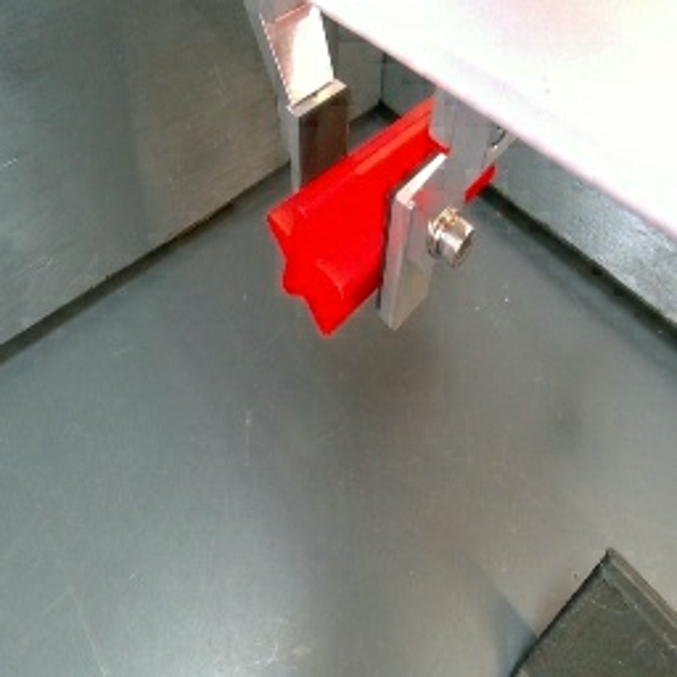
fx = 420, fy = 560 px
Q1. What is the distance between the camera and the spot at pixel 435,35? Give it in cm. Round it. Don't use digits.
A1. eight centimetres

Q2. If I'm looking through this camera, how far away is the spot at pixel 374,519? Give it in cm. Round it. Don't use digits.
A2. sixteen centimetres

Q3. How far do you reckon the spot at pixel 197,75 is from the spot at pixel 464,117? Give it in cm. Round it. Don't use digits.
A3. sixteen centimetres

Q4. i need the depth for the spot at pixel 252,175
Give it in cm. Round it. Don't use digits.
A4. twenty-three centimetres

